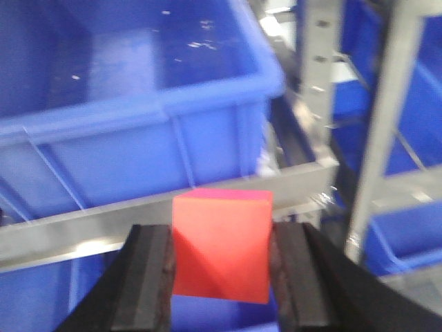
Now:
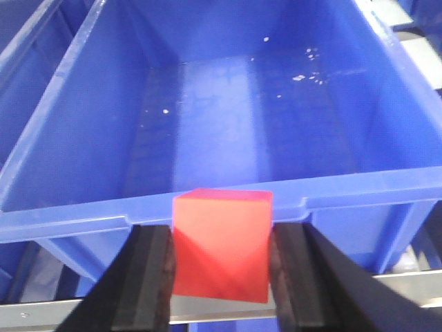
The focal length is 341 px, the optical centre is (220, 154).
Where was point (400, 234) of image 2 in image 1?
[244, 136]
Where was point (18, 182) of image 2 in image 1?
out of view
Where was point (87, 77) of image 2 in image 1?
out of view
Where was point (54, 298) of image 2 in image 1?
out of view
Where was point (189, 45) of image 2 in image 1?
[96, 18]
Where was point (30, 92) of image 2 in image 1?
out of view
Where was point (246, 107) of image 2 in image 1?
[150, 70]
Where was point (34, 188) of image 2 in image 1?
out of view
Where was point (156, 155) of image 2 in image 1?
hidden
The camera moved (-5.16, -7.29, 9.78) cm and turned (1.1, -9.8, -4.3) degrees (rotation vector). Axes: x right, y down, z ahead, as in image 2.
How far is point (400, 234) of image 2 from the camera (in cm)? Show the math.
Same point in image 1: (244, 136)
Lens distortion: small
Without the rotation = (244, 136) rotated by (-1.1, 9.8, 4.3) degrees = (305, 146)
Shift in x = 305 - 400 = -95 px
Pixels from centre = 305 - 220 = 85 px
Depth = (focal length * move right - pixels from centre * move ahead) / shift = (341 * (-5.16) - 85 * 9.78) / (-95) = (-1759.56 - 831.3) / (-95) = -2590.86 / (-95) = 27.3 cm
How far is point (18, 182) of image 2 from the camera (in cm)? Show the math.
Same point in image 1: out of view, so can't triangulate
Depth: about 28.6 cm
